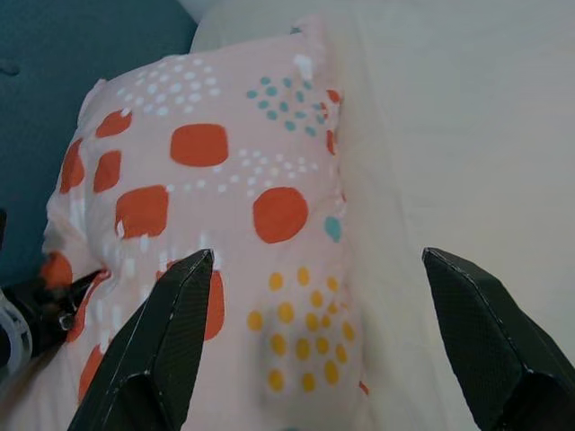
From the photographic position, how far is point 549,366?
6.7 centimetres

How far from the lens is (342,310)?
329 mm

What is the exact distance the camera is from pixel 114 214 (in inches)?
14.38

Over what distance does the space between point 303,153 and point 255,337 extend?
0.641 feet

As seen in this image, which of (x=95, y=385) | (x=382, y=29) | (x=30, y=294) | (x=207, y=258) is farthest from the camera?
(x=382, y=29)

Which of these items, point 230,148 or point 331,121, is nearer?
point 230,148

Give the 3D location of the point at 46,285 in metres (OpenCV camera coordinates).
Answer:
(-0.217, 0.067, 0.323)

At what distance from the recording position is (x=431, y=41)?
490 millimetres

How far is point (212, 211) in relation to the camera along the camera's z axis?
34.3 cm

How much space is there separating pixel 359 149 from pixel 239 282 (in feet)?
0.822

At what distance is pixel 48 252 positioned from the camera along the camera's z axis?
402 mm

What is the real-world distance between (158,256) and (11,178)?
26.1 centimetres

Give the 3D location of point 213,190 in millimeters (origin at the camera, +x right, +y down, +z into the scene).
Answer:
(-74, -19, 355)

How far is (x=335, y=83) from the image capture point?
52.2cm

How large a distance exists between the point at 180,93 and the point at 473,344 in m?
0.420

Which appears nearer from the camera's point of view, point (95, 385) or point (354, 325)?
point (95, 385)

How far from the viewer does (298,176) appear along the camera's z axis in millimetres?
370

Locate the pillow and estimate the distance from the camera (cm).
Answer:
(225, 206), 34.4 cm
